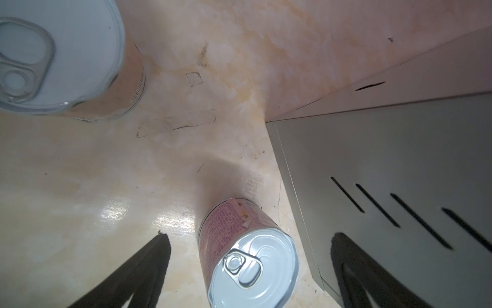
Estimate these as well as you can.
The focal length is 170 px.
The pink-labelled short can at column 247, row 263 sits 4 cm from the gripper's fingertips.
